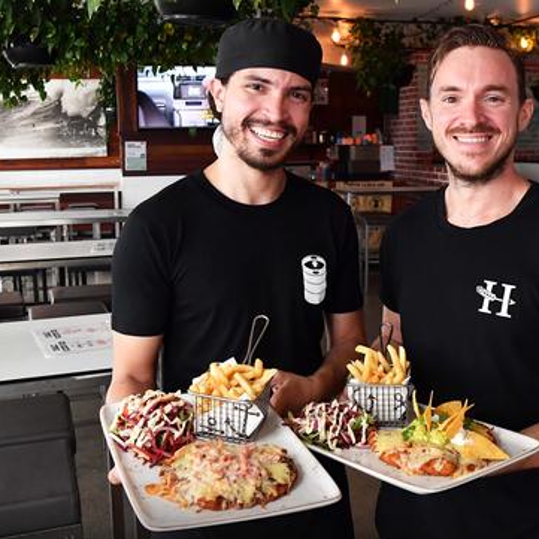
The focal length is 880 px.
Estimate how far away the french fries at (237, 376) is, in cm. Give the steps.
Opposite edges: (194, 378), (269, 382)
Real size ≈ 13.9 cm
Size in pixels = √((269 - 194)² + (382 - 378)²) = 75 px
Distance from the camera = focal length · real size / size in pixels = 880 · 13.9 / 75 = 163.1 cm
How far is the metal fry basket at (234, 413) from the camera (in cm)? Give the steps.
Opposite edges: (193, 418), (267, 415)
Real size ≈ 13.8 cm
Size in pixels = √((267 - 193)² + (418 - 415)²) = 74 px
Distance from the camera = focal length · real size / size in pixels = 880 · 13.8 / 74 = 164.1 cm
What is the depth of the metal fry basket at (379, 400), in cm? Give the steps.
Opposite edges: (347, 396), (411, 400)
Real size ≈ 12.4 cm
Size in pixels = √((411 - 347)² + (400 - 396)²) = 64 px
Distance from the camera = focal length · real size / size in pixels = 880 · 12.4 / 64 = 170.5 cm
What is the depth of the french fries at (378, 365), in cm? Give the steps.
Opposite edges: (347, 366), (410, 366)
Real size ≈ 12.2 cm
Size in pixels = 410 - 347 = 63 px
Distance from the camera = focal length · real size / size in pixels = 880 · 12.2 / 63 = 170.4 cm
